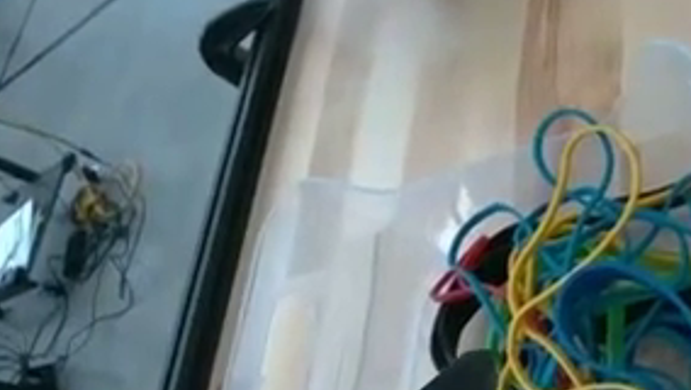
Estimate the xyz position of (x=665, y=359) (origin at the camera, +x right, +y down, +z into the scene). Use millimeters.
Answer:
(98, 51, 227)

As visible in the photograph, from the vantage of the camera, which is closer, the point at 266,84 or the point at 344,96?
the point at 344,96

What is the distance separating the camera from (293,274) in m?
0.46

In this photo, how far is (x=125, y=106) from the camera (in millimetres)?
3451

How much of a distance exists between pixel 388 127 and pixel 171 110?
272.3 cm

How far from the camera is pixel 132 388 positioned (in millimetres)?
2427

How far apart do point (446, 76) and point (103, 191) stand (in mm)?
2917

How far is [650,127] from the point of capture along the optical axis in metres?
0.30

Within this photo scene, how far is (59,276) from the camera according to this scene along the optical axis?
3.13m

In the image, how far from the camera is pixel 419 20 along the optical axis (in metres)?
0.47

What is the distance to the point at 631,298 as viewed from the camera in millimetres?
234

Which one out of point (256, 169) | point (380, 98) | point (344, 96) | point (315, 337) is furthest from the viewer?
point (256, 169)

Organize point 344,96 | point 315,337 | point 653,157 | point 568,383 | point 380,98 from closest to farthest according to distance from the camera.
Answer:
point 568,383 → point 653,157 → point 315,337 → point 380,98 → point 344,96

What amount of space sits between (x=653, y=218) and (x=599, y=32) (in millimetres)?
137

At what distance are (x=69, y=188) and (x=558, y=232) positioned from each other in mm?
3207

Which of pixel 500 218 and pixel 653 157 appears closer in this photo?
pixel 653 157

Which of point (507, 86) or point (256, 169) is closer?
point (507, 86)

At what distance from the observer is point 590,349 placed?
229 mm

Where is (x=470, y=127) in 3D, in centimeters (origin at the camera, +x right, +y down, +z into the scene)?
(6.3, -3.3, 39.0)

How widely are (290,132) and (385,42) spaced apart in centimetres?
8.7

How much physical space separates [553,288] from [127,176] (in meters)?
3.00

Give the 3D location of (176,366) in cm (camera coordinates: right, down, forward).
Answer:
(-9.3, 9.8, 47.5)

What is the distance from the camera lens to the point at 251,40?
23.02 inches
